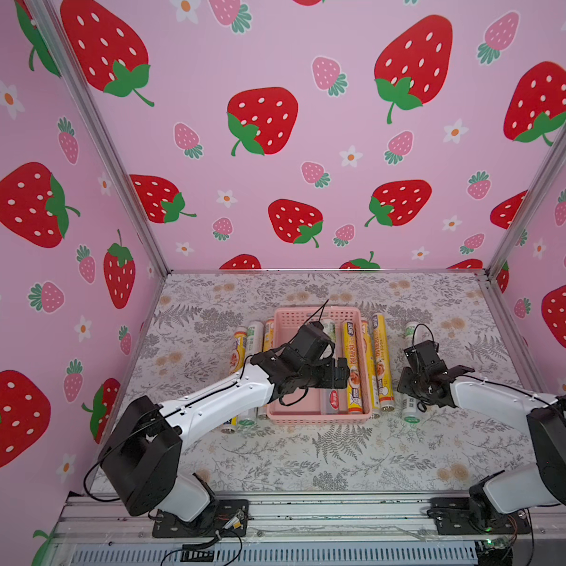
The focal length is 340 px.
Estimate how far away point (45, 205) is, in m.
0.719
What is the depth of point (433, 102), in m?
0.846
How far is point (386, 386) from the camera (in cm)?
91.6
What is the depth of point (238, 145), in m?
0.935
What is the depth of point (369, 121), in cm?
88.9
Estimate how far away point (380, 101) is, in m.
0.850
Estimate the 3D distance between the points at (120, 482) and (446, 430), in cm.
74.3
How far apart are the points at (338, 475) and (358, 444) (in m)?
0.089
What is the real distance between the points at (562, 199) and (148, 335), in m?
1.250
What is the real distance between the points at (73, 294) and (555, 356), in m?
1.231
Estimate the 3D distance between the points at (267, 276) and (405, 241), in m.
0.497
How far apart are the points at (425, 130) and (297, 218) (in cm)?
44.5
